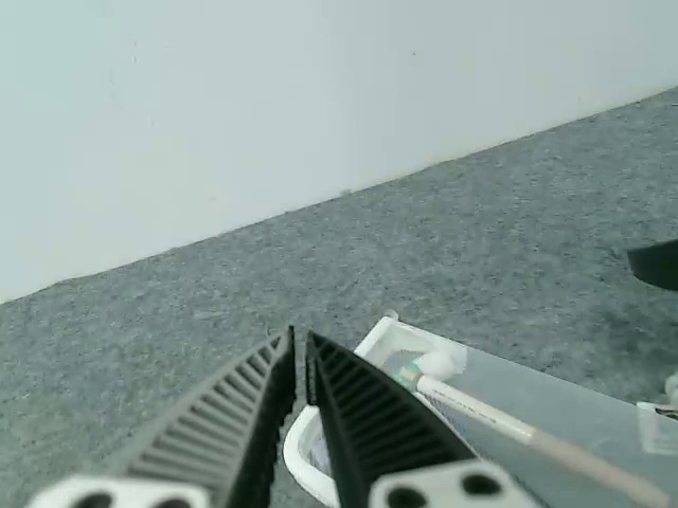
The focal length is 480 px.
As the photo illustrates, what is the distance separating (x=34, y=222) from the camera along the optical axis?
430 mm

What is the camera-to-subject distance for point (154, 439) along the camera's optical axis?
0.084 meters

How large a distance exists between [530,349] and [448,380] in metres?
0.053

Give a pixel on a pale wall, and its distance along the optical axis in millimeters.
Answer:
(266, 105), 440 millimeters

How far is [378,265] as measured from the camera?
0.363 metres

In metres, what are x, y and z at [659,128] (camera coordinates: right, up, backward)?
(0.290, 0.116, -0.433)

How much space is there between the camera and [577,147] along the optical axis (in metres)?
0.433

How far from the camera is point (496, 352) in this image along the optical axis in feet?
0.931

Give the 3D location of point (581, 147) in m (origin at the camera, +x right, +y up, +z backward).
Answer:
(0.218, 0.099, -0.432)

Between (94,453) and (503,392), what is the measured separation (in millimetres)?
242

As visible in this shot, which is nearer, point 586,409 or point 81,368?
point 586,409

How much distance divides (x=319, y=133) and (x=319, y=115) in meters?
0.018

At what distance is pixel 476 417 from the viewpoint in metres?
0.254

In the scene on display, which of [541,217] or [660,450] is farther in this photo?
[541,217]

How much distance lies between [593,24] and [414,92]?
0.656 ft

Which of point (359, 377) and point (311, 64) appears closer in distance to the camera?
point (359, 377)

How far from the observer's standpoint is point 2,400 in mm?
331

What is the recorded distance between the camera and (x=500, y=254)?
1.135 feet
